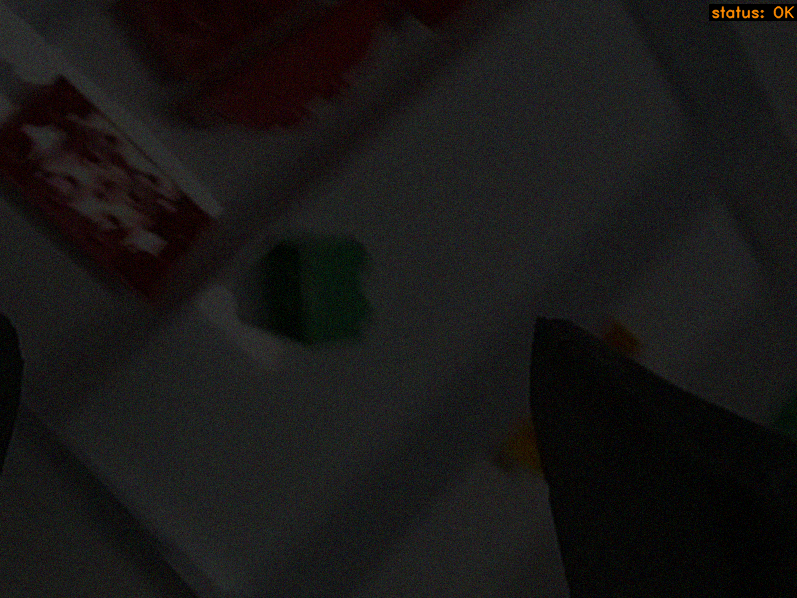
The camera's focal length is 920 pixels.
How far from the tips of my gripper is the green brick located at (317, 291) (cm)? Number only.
12.4
